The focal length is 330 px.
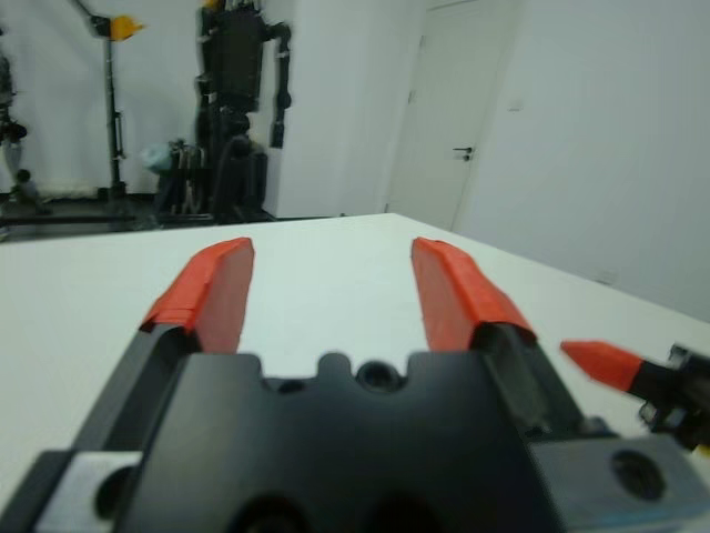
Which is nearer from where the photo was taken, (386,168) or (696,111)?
(696,111)

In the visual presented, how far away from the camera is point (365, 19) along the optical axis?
264.4 centimetres

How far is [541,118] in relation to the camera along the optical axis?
7.349 ft

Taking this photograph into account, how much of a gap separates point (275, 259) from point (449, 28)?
3.183 metres

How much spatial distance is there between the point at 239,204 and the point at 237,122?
44.6cm

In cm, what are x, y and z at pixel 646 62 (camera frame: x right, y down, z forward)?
(170.4, -119.3, 175.0)

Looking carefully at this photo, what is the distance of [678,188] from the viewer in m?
1.716

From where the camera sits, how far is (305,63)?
2.544 m

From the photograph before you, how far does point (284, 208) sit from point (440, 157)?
146.1 centimetres

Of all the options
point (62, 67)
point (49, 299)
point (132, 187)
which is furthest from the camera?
point (132, 187)

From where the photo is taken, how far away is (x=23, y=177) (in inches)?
79.47

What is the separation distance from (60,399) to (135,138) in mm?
3041

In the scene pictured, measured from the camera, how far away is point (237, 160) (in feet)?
6.051

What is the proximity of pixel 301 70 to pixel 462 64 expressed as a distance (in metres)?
1.304

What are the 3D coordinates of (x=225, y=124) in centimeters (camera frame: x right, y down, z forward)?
(-57.6, -81.8, 175.5)

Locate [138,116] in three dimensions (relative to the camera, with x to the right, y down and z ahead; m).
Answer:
(-1.547, -1.289, 2.606)

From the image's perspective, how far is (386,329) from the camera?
0.397 meters

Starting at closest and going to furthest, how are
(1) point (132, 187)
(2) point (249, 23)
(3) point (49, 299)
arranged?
(3) point (49, 299)
(2) point (249, 23)
(1) point (132, 187)

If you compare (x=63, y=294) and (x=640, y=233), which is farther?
(x=640, y=233)

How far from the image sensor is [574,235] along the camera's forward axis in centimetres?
216.4

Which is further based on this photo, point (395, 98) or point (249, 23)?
point (395, 98)

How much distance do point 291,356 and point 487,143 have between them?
280.5cm

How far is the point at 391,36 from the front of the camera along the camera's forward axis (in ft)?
9.257
